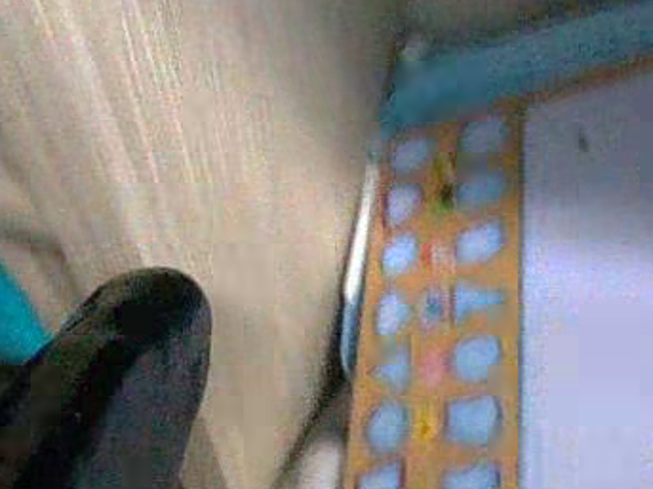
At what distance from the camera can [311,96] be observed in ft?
1.13

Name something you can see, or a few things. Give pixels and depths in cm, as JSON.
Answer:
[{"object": "wooden side wall", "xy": [204, 82], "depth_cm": 24.4}]

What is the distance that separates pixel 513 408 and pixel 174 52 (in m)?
0.23

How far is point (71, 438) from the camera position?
2.66 inches

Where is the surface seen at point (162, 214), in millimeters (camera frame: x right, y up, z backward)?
(-48, 9, -238)

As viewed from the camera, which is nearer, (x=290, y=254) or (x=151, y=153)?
(x=151, y=153)

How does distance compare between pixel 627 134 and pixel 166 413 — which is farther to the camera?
pixel 627 134

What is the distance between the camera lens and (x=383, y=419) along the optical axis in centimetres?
39.7

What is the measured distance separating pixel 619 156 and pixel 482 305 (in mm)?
111

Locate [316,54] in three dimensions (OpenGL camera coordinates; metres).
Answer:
(-0.004, 0.082, -0.342)

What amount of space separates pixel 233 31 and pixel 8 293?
0.12m

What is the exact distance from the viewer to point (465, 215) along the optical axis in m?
0.43

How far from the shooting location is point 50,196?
23.3 centimetres

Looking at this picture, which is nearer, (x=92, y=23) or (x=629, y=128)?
(x=92, y=23)

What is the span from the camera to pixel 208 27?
24.1 cm

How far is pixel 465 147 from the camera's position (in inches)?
18.47

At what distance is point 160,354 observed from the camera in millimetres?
82

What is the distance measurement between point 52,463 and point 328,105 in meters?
0.32
